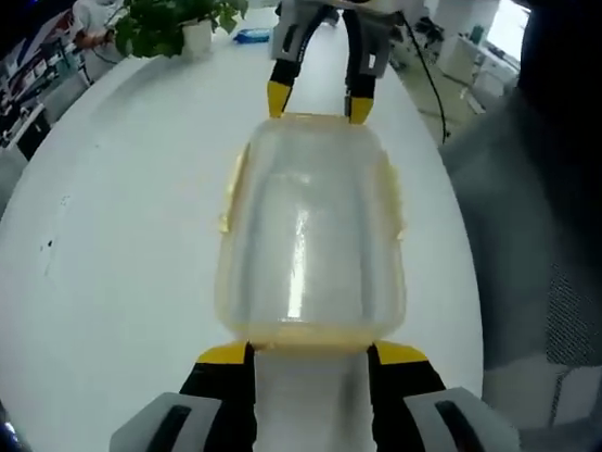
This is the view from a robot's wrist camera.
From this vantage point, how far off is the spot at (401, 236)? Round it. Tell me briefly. 21 cm, roughly.
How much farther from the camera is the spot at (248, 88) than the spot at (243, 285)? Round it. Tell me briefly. By about 17 cm.
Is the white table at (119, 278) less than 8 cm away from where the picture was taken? no
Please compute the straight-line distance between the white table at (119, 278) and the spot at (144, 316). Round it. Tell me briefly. approx 6 cm
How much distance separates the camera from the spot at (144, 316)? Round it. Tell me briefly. The depth is 17 cm.
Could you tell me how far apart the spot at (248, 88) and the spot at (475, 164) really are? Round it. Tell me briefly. 39 cm
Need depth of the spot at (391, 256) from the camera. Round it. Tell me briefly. Looks like 19 cm.
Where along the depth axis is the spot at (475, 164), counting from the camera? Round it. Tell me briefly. The camera is 25 cm from the spot at (475, 164).
